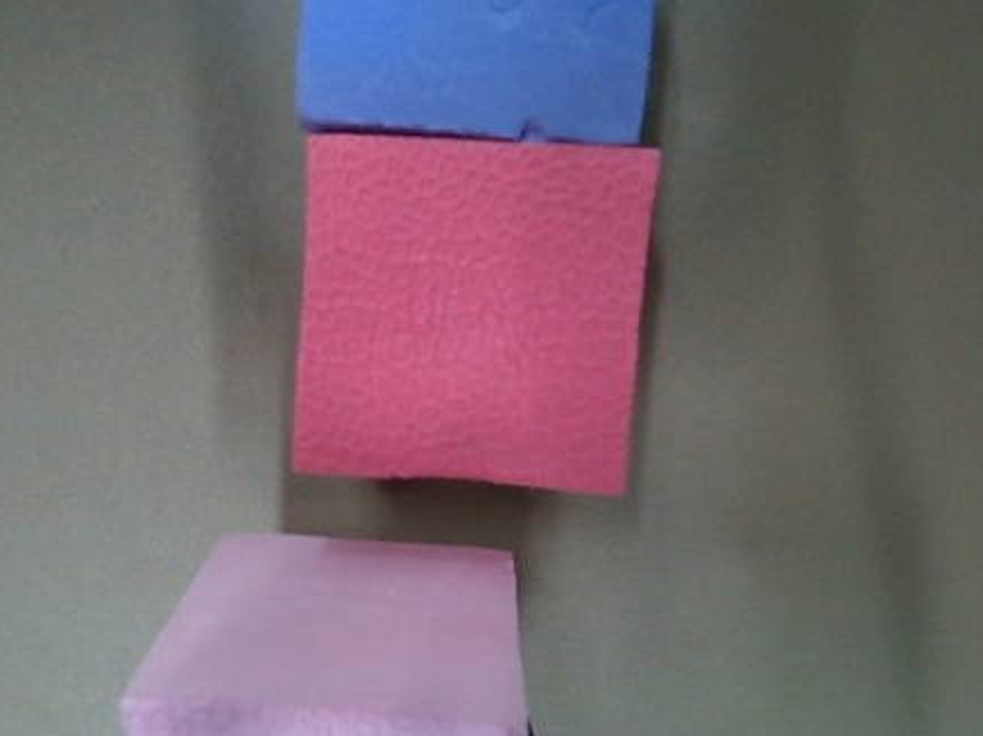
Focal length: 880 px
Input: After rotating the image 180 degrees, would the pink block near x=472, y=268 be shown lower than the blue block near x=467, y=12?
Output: no
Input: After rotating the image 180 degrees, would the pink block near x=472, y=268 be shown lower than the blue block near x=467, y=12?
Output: no
